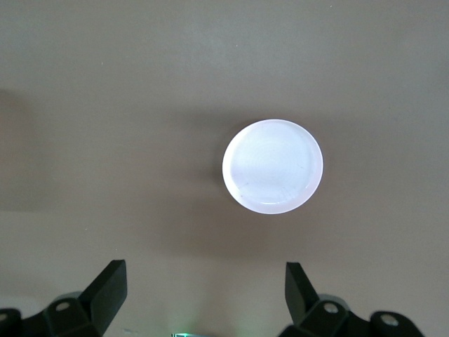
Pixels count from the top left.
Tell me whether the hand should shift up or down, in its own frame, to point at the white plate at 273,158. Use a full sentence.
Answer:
For pointing at the white plate at 273,158, the required vertical shift in the end effector's frame is up.
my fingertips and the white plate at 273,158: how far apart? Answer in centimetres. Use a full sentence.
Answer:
The straight-line distance between the gripper tips and the white plate at 273,158 is 37.6 centimetres.
